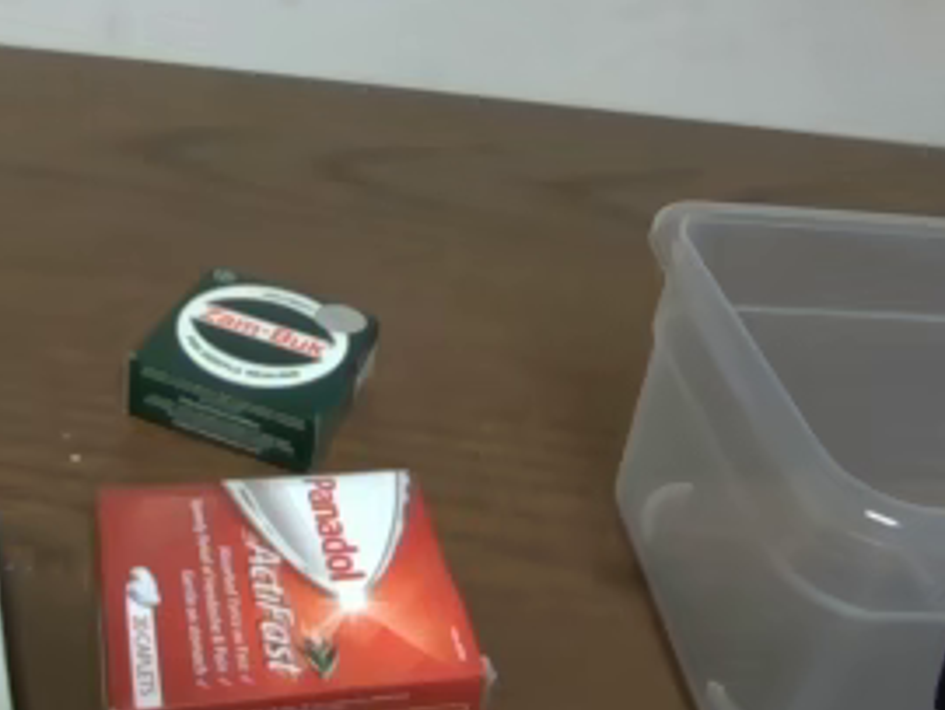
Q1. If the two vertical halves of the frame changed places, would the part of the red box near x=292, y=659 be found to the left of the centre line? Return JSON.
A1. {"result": "no"}

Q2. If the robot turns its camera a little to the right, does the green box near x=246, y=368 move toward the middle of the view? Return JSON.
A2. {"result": "no"}

